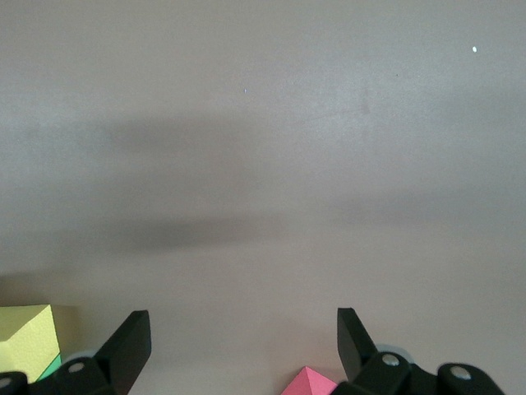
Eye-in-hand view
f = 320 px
**Question:** how much to move the arm left or right and up or down so it lines up with the pink block near <309, 383>
Give it in metres. Format: JSON Positive means right and up.
**Answer:** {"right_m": 0.062, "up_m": -0.164}

**Question:** Depth reading at the pink block near <309, 383>? Give it in metres. Format: JSON
**Answer:** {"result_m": 0.348}

**Question:** Is moving up or moving down in the wrist cam view what aims the gripper at the yellow block near <28, 335>? Format: JSON
**Answer:** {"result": "down"}

**Question:** Identify whether the yellow block near <28, 335> is left or right of the gripper in the image. Format: JSON
**Answer:** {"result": "left"}

**Question:** the depth at the yellow block near <28, 335>? Give it in metres. Format: JSON
**Answer:** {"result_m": 0.304}

